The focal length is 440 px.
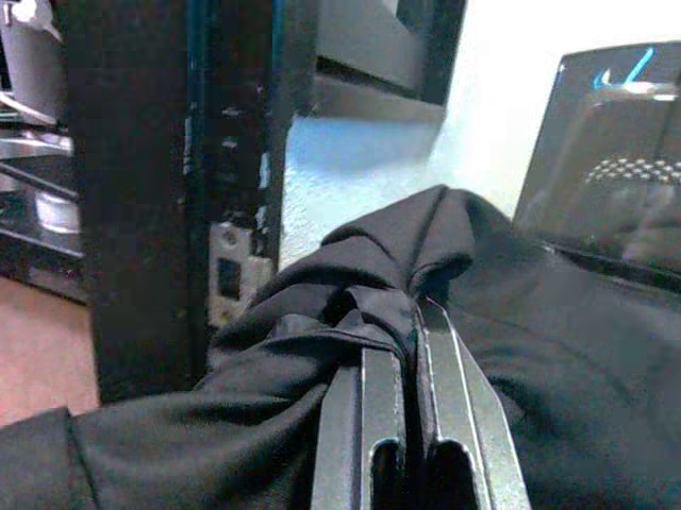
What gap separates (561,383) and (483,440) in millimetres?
48

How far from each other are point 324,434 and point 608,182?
66.2 cm

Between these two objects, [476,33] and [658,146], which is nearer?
[658,146]

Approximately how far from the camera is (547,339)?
116 millimetres

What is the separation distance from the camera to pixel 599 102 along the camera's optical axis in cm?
59.6

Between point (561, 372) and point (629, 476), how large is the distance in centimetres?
2.5

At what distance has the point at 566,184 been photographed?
627 millimetres

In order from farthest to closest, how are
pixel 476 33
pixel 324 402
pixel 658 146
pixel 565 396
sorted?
pixel 476 33, pixel 658 146, pixel 565 396, pixel 324 402

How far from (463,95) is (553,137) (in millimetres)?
231

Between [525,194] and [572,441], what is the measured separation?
2.064 feet

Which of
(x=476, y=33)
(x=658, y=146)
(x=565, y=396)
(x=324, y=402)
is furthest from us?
(x=476, y=33)

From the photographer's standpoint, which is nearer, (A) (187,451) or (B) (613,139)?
(A) (187,451)

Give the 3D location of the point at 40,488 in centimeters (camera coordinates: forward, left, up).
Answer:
(7.5, 5.3, -4.1)

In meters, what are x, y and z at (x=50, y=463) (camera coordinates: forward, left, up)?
(0.074, 0.051, -0.036)

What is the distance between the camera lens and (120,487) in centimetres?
7.5

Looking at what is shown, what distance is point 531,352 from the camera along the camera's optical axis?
4.38 inches

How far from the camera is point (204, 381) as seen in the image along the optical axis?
94mm

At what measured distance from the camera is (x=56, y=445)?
0.249 feet

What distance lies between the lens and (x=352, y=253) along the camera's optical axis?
0.112 meters

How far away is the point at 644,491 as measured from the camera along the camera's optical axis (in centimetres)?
8.3

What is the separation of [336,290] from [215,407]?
39 mm

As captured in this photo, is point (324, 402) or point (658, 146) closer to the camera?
point (324, 402)

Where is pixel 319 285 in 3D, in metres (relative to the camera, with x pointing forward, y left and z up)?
(0.110, 0.006, -0.008)
